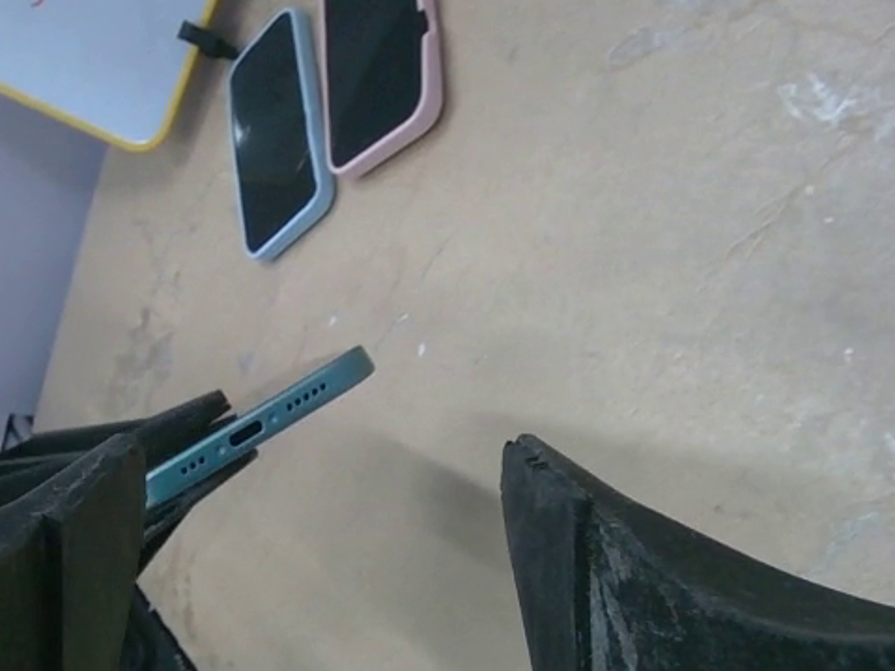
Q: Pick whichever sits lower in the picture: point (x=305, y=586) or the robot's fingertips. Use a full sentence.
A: Point (x=305, y=586) is lower in the picture.
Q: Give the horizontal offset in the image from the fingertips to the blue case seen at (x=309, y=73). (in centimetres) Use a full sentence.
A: Measured left/right from the fingertips, the blue case seen at (x=309, y=73) sits 1.2 cm left.
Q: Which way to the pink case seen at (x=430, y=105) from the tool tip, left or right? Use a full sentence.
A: To bring the tool in line with the pink case seen at (x=430, y=105), nudge it right.
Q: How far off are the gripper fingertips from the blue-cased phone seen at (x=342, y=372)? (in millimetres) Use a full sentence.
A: The Euclidean distance from the gripper fingertips to the blue-cased phone seen at (x=342, y=372) is 48 mm.
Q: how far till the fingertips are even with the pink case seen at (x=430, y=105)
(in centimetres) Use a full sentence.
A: The forward offset of the pink case seen at (x=430, y=105) from the gripper's fingertips along the gripper's pointing direction is 25.0 cm.
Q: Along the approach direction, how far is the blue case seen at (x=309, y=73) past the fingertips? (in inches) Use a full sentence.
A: The axial distance from the jaws to the blue case seen at (x=309, y=73) is 13.5 in.
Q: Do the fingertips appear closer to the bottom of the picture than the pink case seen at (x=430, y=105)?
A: Yes.
